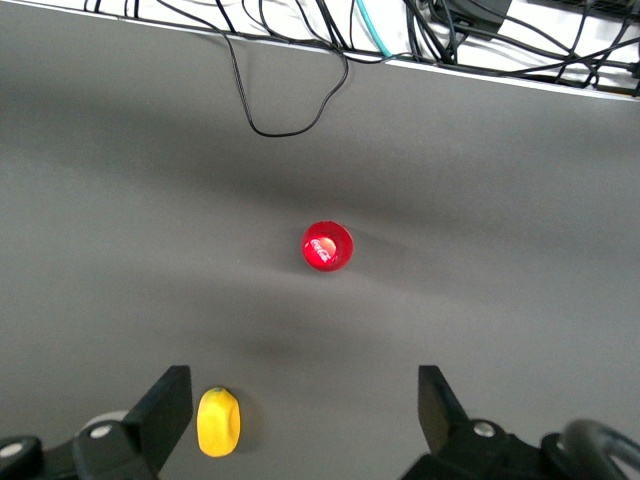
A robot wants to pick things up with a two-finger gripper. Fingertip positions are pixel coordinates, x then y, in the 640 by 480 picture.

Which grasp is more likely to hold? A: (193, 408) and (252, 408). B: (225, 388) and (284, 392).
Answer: A

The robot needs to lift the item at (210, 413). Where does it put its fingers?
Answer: [[197, 417], [247, 417]]

